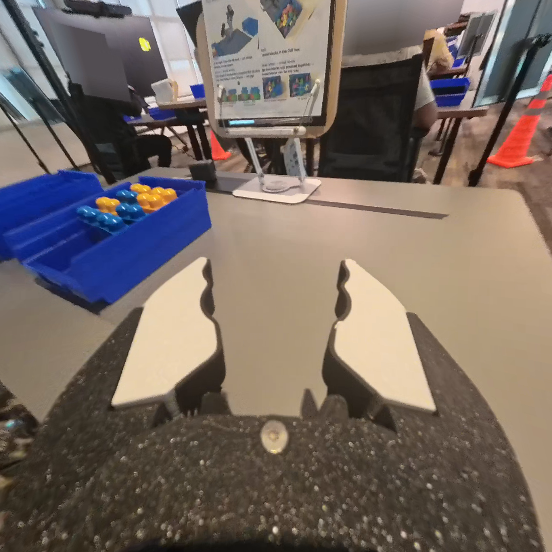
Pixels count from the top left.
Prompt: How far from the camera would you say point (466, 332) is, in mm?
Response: 279 millimetres

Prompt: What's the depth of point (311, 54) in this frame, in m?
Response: 0.437 metres

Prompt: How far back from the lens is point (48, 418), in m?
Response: 0.055 metres

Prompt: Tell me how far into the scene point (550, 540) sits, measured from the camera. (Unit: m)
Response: 0.158 metres

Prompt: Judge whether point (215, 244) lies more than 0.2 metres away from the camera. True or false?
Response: True

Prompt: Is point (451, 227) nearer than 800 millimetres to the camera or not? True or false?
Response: True

